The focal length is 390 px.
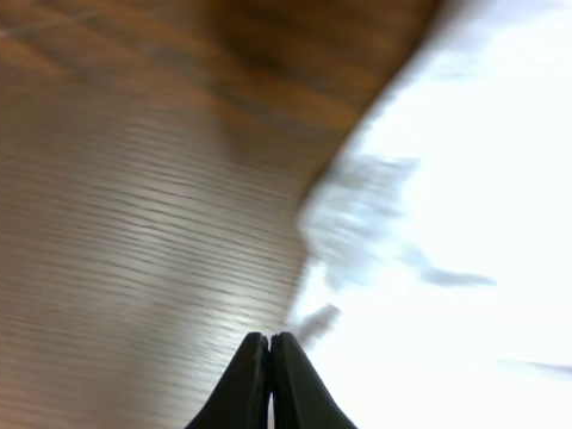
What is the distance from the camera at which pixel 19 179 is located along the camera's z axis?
0.489 ft

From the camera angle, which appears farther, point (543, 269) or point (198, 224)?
point (543, 269)

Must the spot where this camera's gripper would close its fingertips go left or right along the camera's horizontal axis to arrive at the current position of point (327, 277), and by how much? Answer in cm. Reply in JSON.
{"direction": "right", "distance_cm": 2.3}

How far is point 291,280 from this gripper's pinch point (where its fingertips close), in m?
0.082

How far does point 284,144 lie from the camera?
155 millimetres

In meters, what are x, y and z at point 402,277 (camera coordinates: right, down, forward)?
(0.054, 0.029, 0.182)

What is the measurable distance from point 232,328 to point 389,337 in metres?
0.077

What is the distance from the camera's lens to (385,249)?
17.6cm

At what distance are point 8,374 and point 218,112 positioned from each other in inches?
6.38

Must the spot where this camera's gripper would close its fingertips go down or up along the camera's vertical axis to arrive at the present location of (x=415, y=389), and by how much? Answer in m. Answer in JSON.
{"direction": "down", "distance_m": 0.059}

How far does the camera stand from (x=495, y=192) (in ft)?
0.563

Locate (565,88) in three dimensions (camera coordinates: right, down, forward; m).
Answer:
(0.111, -0.050, 0.157)

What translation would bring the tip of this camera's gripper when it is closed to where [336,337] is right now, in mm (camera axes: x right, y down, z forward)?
(29, 26, 95)

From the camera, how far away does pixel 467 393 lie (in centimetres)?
21.2

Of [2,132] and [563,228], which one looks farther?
[563,228]

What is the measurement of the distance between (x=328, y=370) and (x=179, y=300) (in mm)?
84

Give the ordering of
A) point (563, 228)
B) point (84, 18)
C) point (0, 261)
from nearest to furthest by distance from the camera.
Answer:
point (84, 18) → point (0, 261) → point (563, 228)

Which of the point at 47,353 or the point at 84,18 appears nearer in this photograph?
the point at 84,18

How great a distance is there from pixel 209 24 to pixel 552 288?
0.647ft

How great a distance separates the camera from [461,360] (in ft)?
0.666

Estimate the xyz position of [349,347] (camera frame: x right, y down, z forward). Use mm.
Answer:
(31, 66, 193)

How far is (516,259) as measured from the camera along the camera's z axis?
7.26 inches

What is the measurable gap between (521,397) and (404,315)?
93 mm

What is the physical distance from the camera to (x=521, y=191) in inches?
6.79

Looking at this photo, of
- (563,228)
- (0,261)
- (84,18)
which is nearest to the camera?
(84,18)

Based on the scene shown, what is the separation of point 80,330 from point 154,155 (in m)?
0.092

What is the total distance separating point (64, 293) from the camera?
168 millimetres
